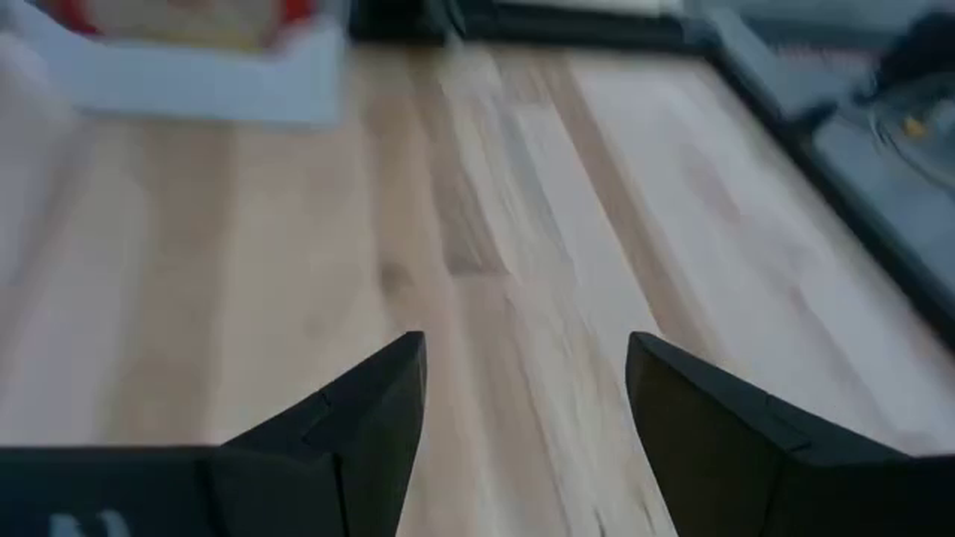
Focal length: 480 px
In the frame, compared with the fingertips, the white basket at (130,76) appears higher.
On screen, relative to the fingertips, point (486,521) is lower.
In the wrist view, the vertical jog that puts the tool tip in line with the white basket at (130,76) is 6.6 centimetres up.
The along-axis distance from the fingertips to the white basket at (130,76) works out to 24.7 centimetres.
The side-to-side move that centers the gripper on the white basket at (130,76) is 24.7 centimetres left.
